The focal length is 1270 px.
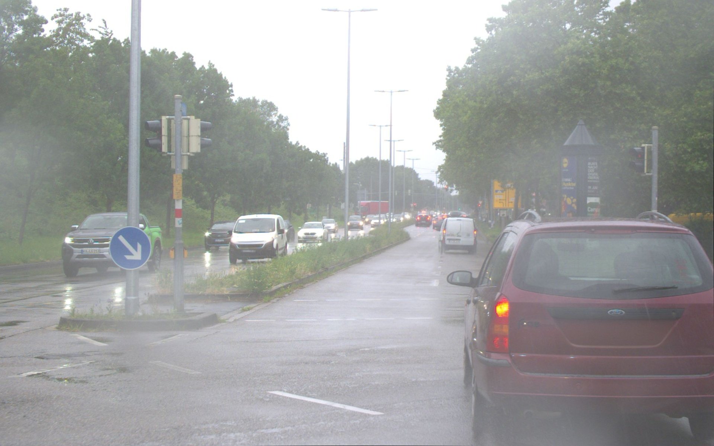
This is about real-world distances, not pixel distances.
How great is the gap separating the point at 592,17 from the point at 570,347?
163 ft

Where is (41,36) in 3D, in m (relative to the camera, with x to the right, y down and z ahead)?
(-16.94, -9.80, 68.89)

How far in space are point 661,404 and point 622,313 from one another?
550 millimetres

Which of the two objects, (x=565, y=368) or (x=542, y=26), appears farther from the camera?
(x=542, y=26)

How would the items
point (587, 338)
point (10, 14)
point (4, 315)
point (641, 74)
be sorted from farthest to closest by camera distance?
point (10, 14)
point (641, 74)
point (4, 315)
point (587, 338)

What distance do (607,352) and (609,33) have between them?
51892 mm

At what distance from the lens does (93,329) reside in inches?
656

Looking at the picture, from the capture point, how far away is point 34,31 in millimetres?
66495

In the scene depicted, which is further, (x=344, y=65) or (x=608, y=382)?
(x=344, y=65)

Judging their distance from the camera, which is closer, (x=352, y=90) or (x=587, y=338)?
(x=587, y=338)

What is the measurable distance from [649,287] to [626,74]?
1854 inches

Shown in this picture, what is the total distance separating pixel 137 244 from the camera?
17.5 m

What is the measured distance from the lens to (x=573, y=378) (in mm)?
7266

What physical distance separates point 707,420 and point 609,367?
61 cm

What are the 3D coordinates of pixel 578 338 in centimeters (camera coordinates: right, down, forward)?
(128, 68, 727)

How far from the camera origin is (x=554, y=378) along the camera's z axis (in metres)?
7.30

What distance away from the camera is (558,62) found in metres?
54.6

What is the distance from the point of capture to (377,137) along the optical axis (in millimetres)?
17707

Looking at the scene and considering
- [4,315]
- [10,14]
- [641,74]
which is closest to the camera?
[4,315]

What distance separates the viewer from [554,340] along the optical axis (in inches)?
287

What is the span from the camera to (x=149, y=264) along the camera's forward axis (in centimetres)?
1752

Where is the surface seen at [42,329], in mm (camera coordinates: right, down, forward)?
(-4192, 1487, 17099)

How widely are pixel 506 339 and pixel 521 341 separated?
0.09 m
